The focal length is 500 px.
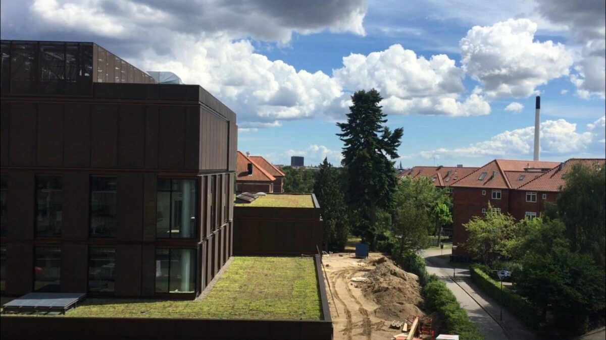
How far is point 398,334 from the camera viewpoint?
2795 cm

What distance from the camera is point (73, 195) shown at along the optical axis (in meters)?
17.8

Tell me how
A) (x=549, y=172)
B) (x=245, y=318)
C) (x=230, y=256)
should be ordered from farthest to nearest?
(x=549, y=172), (x=230, y=256), (x=245, y=318)

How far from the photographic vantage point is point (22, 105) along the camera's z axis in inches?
658

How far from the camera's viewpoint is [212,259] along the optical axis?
2220 centimetres

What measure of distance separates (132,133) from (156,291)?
585 centimetres

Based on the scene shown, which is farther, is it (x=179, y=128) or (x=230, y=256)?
(x=230, y=256)

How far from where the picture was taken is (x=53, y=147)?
57.0ft

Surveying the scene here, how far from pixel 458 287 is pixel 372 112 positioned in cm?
2238

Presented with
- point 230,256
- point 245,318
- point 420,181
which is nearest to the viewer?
point 245,318

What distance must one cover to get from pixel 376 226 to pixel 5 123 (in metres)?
45.8

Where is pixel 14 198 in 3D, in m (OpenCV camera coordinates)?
(-9.92, 0.98, 17.23)

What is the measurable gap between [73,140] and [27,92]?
2133 mm

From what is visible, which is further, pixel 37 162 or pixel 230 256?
pixel 230 256

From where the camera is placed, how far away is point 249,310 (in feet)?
57.6

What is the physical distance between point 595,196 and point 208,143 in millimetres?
14004

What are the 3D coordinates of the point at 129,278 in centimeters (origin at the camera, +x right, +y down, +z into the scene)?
(-633, 394, 1825)

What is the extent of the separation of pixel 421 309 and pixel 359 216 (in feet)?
79.4

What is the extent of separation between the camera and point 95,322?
51.0 ft

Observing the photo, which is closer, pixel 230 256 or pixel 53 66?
pixel 53 66

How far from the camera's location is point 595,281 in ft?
55.6

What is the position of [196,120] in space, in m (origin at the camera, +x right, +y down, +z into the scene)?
(-3.91, -1.80, 18.38)

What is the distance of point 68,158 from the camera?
1755 centimetres
